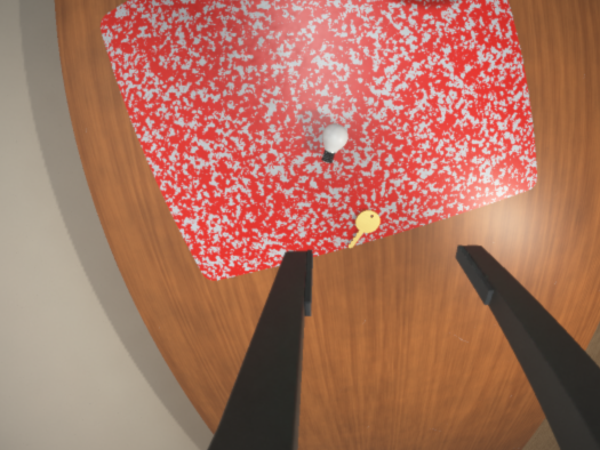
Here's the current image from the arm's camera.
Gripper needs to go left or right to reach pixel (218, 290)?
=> left
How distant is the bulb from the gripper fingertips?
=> 21.6 centimeters
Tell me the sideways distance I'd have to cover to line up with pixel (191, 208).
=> 16.9 centimeters left
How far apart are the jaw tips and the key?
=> 26.2 centimeters
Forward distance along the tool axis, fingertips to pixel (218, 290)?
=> 23.9 centimeters
